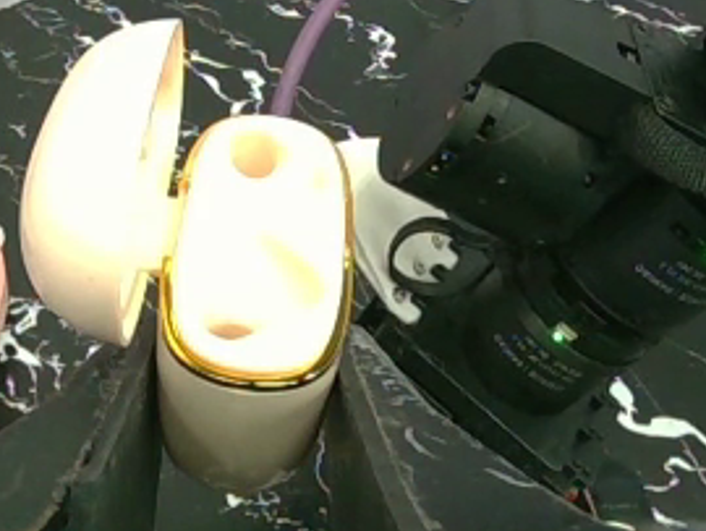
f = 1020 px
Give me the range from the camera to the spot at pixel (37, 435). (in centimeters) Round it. About 10 cm.
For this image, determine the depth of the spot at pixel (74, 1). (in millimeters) Depth: 734 mm.
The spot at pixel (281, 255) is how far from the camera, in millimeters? Looks like 129 mm.
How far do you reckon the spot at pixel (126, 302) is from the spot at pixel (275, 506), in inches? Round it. Straight line: 14 in.
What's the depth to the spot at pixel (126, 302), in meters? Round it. Its depth is about 0.11 m.
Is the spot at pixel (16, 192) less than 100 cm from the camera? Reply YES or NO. YES.
